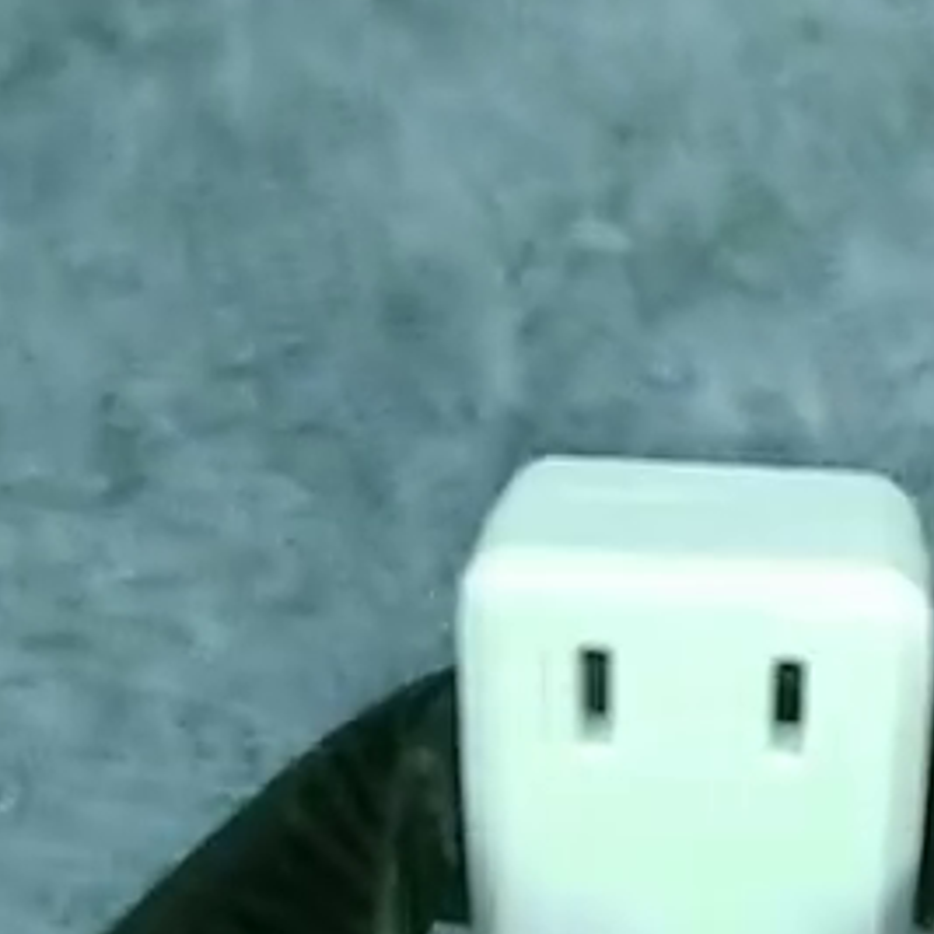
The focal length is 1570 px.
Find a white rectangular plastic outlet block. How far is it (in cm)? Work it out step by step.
Location: (701, 641)
Opposite edges: (467, 825), (917, 847)
Size in the image = sqrt((917 - 467)^2 + (847 - 825)^2) = 451 px
Actual size: about 3.1 cm
Distance = focal length * actual size / size in the image = 1570 * 3.1 / 451 = 10.8 cm
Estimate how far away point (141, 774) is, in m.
0.140
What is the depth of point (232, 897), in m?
0.099
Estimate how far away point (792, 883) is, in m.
0.106
